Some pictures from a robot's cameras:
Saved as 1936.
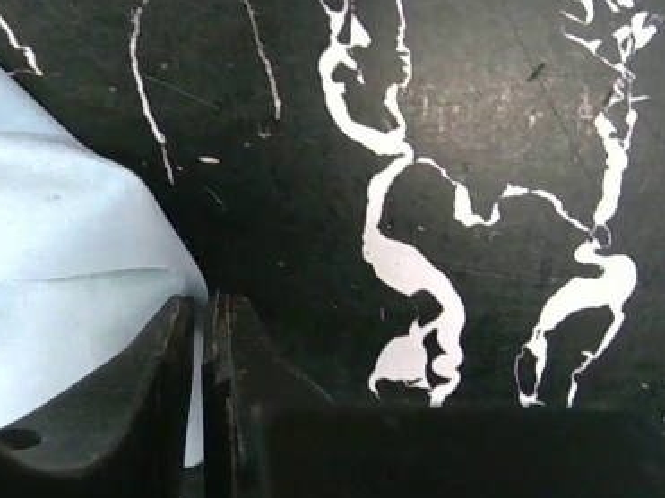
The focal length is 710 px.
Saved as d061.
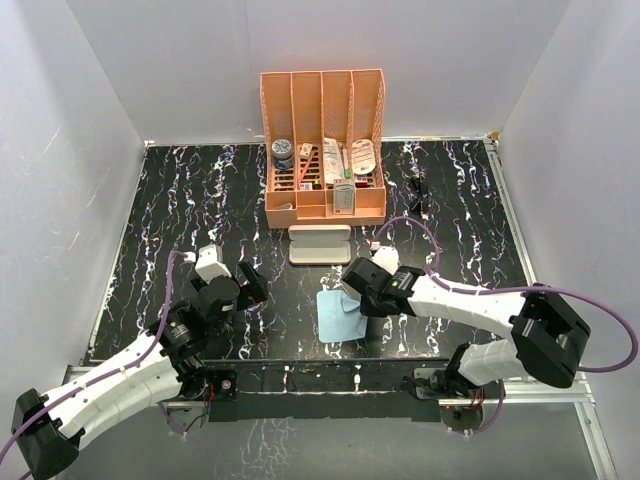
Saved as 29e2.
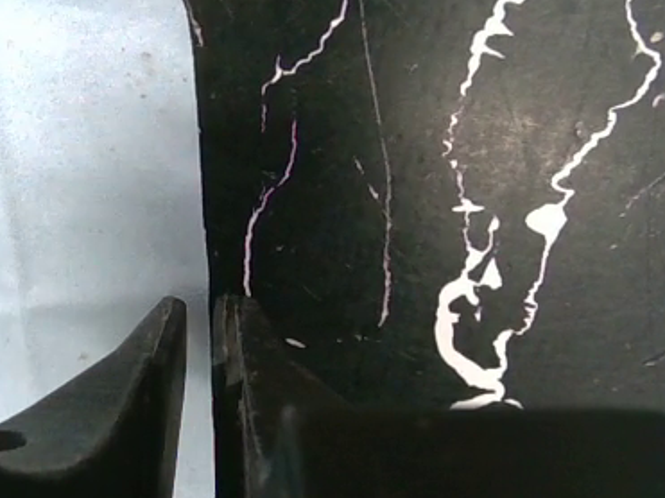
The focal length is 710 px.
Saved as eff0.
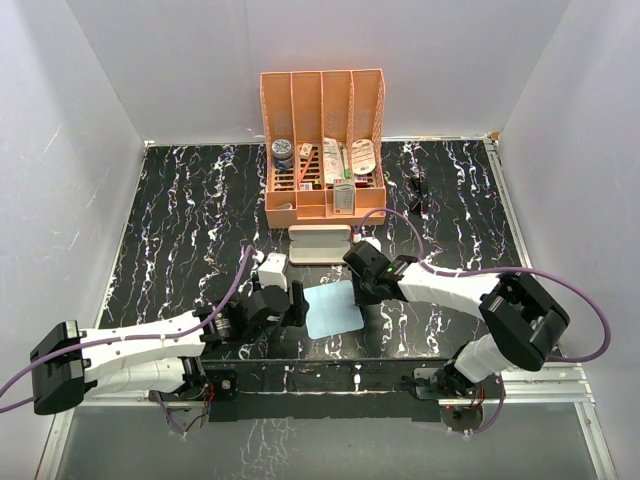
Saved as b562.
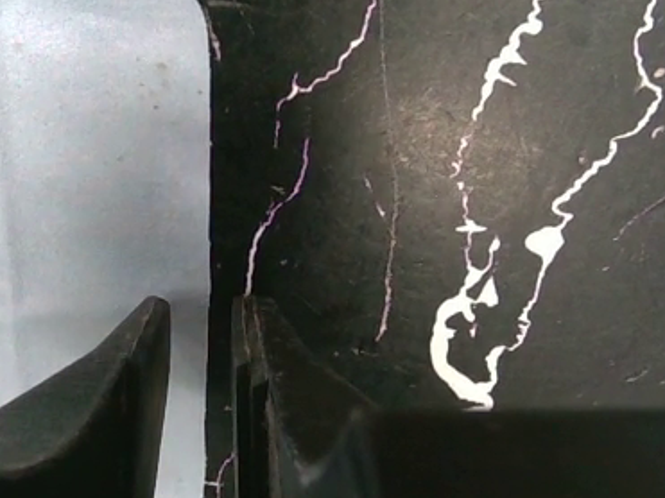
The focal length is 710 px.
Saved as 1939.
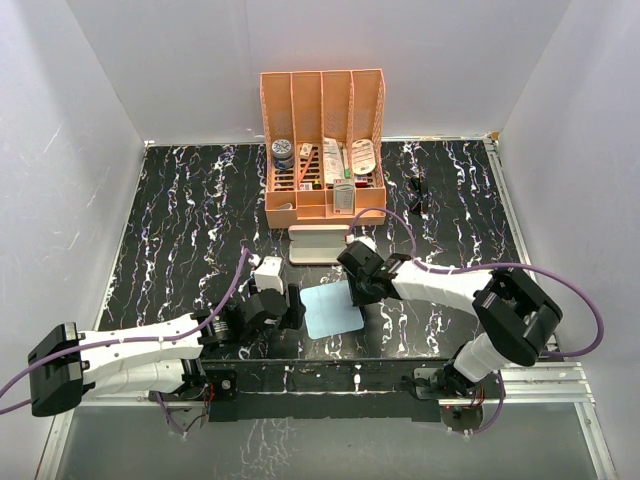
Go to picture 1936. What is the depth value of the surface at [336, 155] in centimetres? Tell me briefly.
16.2cm or so.
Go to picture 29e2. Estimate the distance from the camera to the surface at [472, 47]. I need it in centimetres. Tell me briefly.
12.6cm.
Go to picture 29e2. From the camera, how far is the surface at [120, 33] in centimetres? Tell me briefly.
Looks like 12.5cm.
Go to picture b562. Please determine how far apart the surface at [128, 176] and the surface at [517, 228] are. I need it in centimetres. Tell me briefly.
That's roughly 7.7cm.
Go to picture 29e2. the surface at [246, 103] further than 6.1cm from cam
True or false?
true
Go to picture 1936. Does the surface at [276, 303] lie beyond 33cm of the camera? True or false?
false
